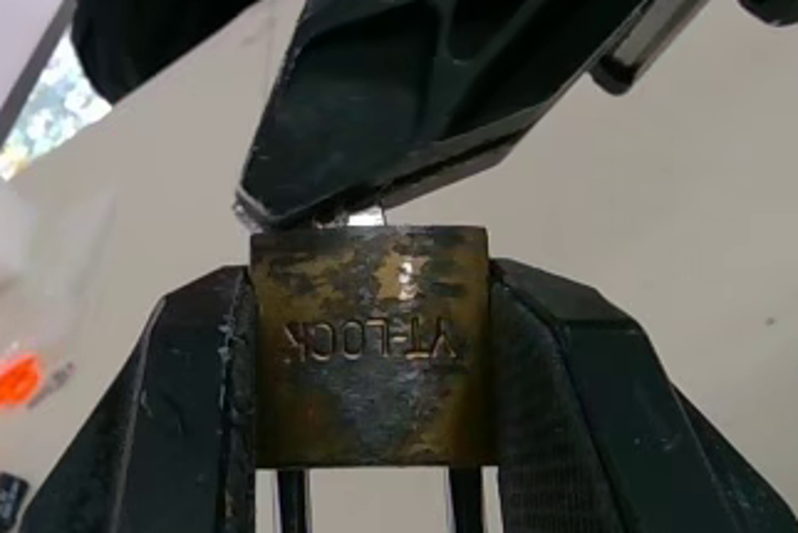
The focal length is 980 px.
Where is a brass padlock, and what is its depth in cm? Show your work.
Position in the image: (370, 313)
Edge pixels: (370, 229), (376, 464)
Span in the image = √((376 - 370)² + (464 - 229)²) = 235 px
Physical span ≈ 2.3 cm
Distance = focal length · physical span / span in the image = 980 · 2.3 / 235 = 9.6 cm
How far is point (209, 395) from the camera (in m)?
0.072
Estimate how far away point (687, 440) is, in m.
0.067
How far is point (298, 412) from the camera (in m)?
0.096
